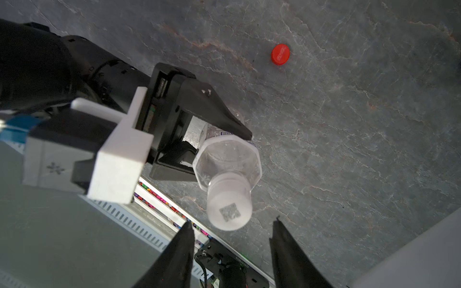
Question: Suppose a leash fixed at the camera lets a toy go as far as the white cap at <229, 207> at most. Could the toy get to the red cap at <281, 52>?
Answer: no

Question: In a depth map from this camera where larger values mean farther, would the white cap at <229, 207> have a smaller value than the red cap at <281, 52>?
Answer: yes

